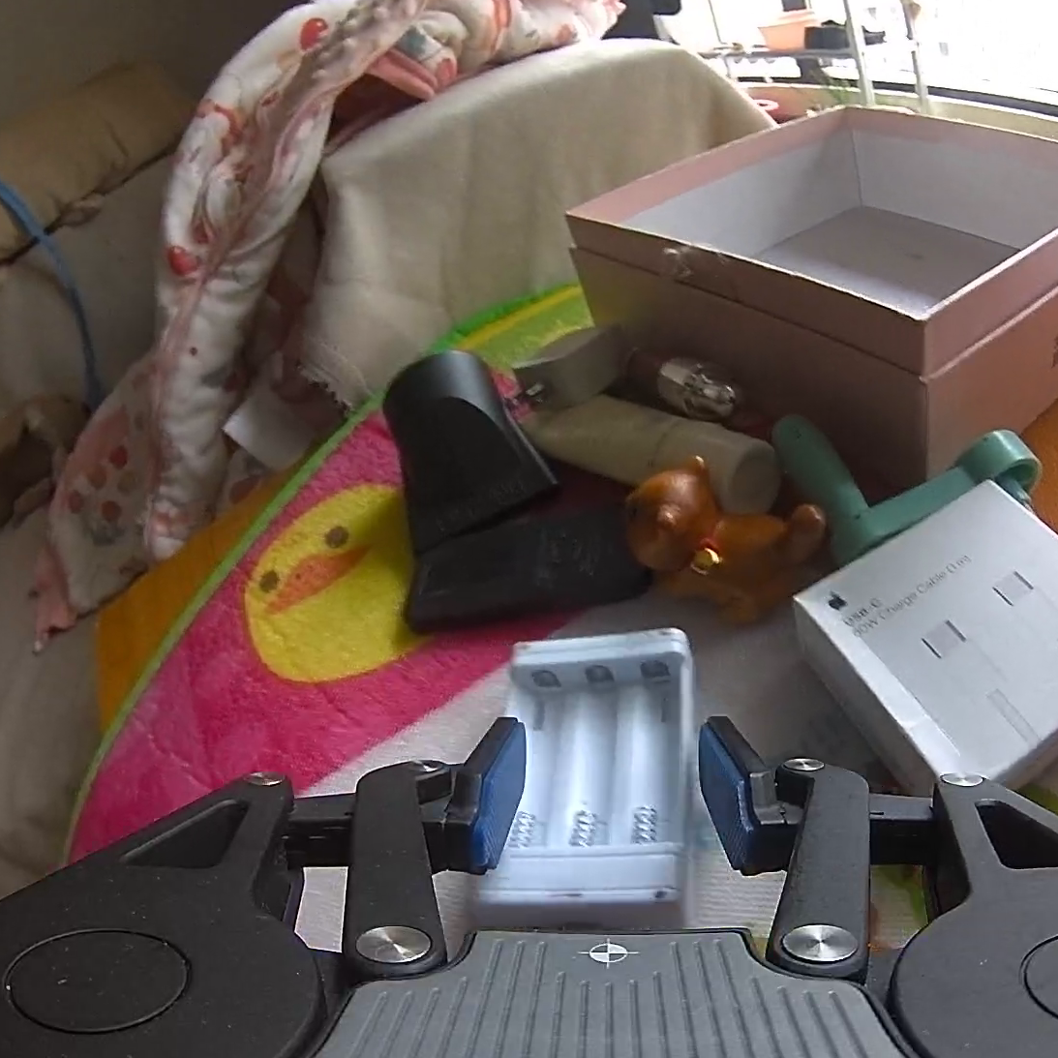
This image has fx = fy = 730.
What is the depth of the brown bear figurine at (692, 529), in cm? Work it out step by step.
True span: about 5.3 cm
Edge pixels: (626, 502), (803, 576)
Apparent span = sqrt((803 - 626)^2 + (576 - 502)^2) = 192 px
Depth = focal length * true span / apparent span = 730 * 5.3 / 192 = 20.2 cm
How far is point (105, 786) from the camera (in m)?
0.231
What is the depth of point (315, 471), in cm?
33.7
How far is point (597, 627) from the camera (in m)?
0.218
